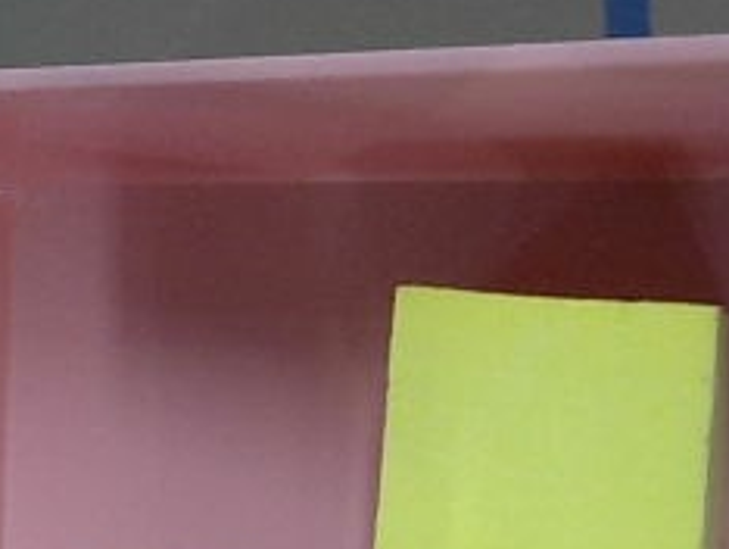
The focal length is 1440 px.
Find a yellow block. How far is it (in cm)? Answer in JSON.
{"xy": [549, 447], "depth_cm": 26.9}
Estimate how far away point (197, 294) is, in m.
0.365
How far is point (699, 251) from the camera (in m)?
0.317
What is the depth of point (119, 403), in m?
0.372
